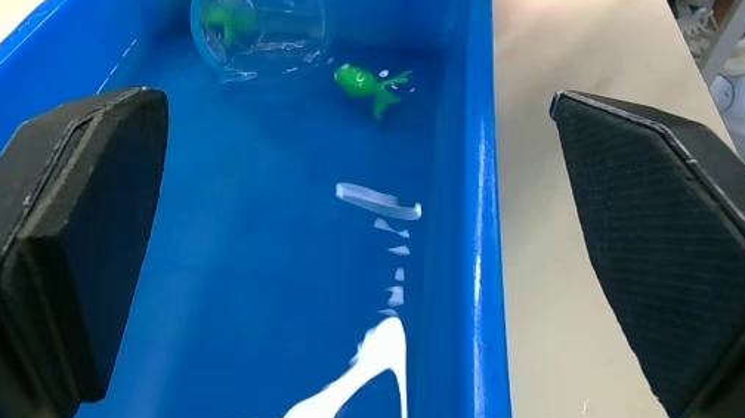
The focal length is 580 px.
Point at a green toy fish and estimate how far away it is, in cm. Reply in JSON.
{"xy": [235, 21], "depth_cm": 31.2}
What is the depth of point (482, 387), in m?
0.112
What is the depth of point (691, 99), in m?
0.330
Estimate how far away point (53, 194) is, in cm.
6.0
